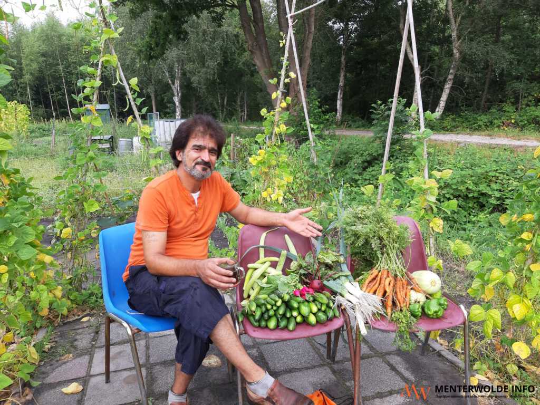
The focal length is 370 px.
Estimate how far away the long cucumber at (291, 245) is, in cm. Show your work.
Edge pixels: (286, 234), (295, 256)
Actual size ≈ 14.5 cm
Size in pixels = √((295 − 286)² + (256 − 234)²) = 24 px
Depth = focal length × actual size ÷ size in pixels = 370 × 14.5 ÷ 24 = 223.5 cm
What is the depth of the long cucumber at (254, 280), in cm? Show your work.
Edge pixels: (269, 261), (243, 297)
Actual size ≈ 24.8 cm
Size in pixels = √((269 − 243)² + (297 − 261)²) = 44 px
Depth = focal length × actual size ÷ size in pixels = 370 × 24.8 ÷ 44 = 208.5 cm
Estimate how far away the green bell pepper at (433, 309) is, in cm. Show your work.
Edge pixels: (422, 307), (446, 307)
Actual size ≈ 12.5 cm
Size in pixels = 446 − 422 = 24 px
Depth = focal length × actual size ÷ size in pixels = 370 × 12.5 ÷ 24 = 192.7 cm
